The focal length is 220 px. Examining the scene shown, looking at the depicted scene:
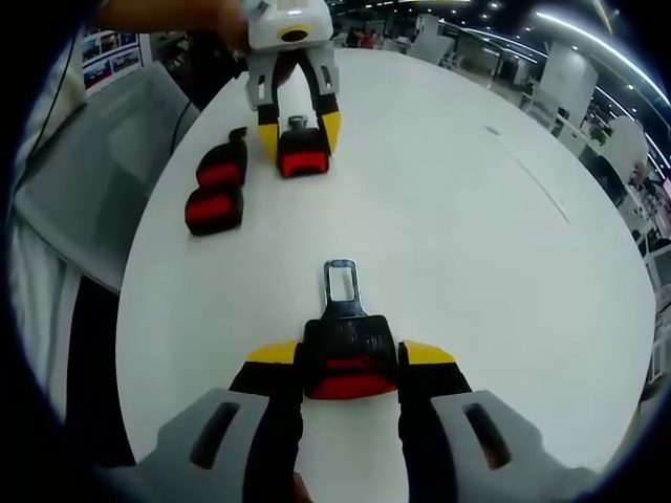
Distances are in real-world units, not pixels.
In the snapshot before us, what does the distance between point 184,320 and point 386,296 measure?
0.157m

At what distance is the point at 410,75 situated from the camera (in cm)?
52.1

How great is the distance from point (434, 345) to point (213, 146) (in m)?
0.389

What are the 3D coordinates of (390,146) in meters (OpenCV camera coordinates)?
(0.071, -0.154, 0.288)

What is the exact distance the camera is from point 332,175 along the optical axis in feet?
0.780

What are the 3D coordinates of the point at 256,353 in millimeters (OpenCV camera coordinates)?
(-39, 47, 90)

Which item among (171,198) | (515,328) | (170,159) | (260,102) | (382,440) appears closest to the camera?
(382,440)

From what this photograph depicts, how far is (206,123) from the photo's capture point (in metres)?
0.348

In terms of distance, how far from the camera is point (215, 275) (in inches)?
6.28

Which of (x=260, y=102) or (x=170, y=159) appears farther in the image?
(x=170, y=159)

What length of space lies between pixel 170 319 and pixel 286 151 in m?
0.191

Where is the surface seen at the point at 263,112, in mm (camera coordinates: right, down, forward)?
(-80, -145, 187)

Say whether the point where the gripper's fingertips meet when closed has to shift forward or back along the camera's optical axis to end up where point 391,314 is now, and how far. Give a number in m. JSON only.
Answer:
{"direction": "forward", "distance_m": 0.025}

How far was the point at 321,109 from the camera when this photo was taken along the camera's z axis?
205mm

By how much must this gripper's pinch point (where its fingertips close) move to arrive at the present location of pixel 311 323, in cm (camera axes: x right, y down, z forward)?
(-2.2, -2.0, 0.2)

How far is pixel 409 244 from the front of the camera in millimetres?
187

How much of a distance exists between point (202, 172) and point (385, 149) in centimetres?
23.2

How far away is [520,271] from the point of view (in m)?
0.177

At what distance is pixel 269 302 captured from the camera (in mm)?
151

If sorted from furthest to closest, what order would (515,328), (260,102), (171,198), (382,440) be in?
1. (171,198)
2. (260,102)
3. (515,328)
4. (382,440)

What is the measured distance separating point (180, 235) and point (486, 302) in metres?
0.292

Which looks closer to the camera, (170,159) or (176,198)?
(176,198)

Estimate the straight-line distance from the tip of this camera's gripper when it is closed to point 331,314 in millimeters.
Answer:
28

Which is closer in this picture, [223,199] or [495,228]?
[223,199]

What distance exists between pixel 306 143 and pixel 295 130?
0.038 metres

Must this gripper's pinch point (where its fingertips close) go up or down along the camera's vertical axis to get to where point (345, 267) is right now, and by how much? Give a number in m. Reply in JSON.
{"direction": "up", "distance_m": 0.051}

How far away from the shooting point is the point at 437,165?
27.1 centimetres
